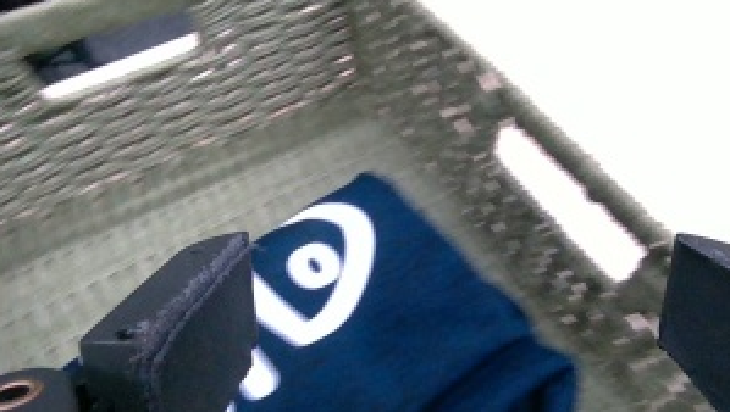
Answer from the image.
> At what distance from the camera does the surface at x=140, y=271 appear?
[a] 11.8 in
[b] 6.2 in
[a] 11.8 in
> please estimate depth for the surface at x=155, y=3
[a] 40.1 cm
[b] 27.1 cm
[b] 27.1 cm
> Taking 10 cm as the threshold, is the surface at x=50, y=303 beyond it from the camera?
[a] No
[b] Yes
[b] Yes
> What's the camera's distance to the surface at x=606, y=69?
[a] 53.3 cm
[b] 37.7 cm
[b] 37.7 cm
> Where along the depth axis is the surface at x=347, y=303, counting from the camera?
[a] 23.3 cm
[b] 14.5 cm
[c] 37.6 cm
[a] 23.3 cm
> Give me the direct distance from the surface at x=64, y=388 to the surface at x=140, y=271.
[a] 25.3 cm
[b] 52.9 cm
[a] 25.3 cm
